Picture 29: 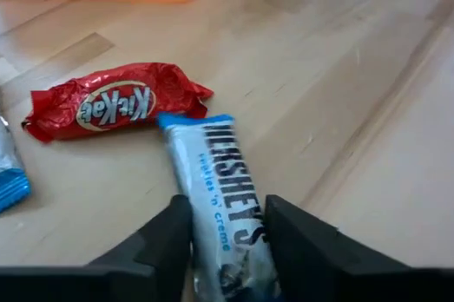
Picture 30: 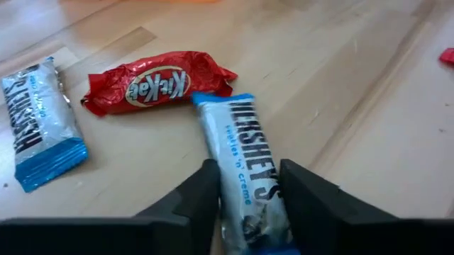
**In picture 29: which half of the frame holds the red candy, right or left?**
Left.

